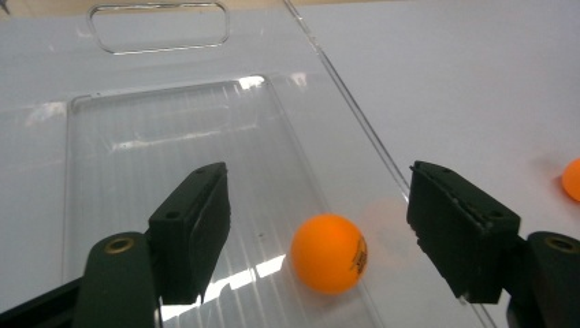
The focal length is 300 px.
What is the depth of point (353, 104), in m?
0.261
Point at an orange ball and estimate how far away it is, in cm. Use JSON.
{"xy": [328, 252], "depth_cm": 14.0}
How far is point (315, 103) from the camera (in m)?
0.254
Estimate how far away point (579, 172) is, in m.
0.226
